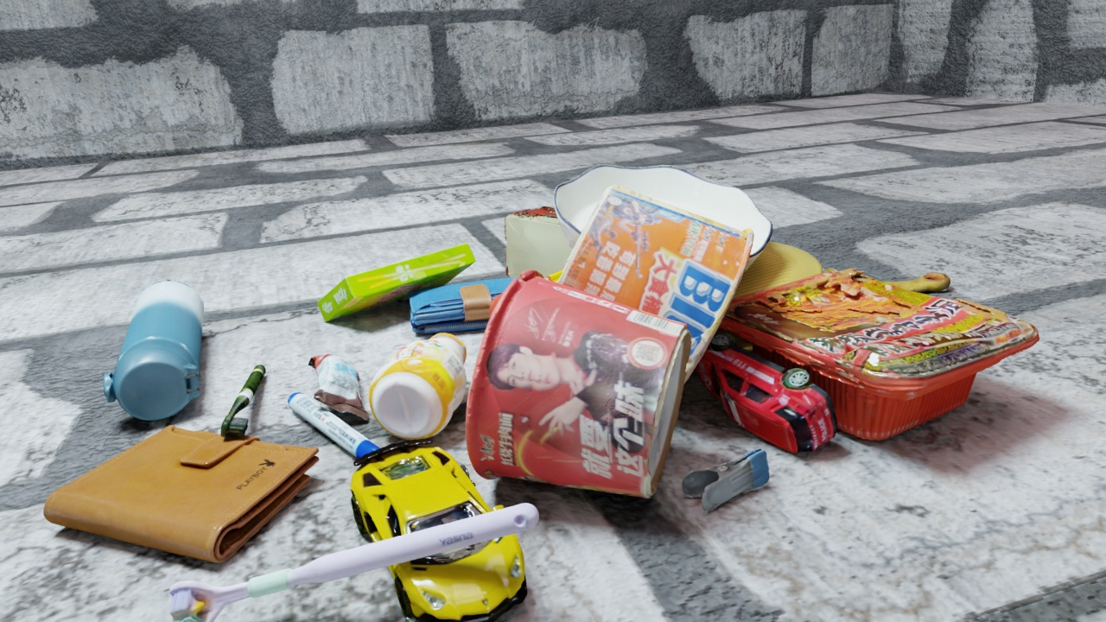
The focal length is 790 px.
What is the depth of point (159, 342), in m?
0.67
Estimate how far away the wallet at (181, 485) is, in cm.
50.9
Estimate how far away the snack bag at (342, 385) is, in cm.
64.8
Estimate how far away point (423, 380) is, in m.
0.58
